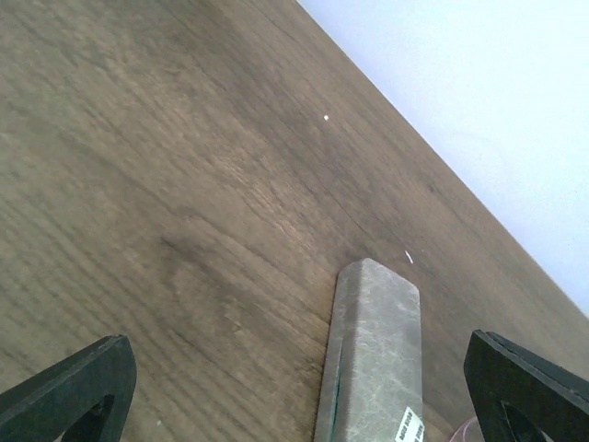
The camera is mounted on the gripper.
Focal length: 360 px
the surface at (363, 87) camera depth = 51 centimetres
the surface at (120, 231) camera depth = 22 centimetres
the surface at (162, 58) camera depth = 31 centimetres
the surface at (175, 169) camera depth = 27 centimetres
the surface at (260, 178) camera depth = 31 centimetres
